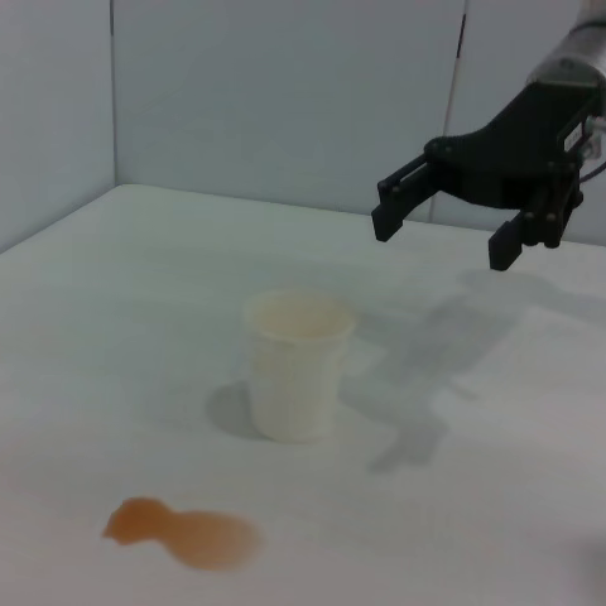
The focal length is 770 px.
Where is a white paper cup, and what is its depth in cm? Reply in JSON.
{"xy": [302, 347], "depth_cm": 45.2}
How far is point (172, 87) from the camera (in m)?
0.909
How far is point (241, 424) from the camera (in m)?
0.510
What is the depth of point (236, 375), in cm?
56.8
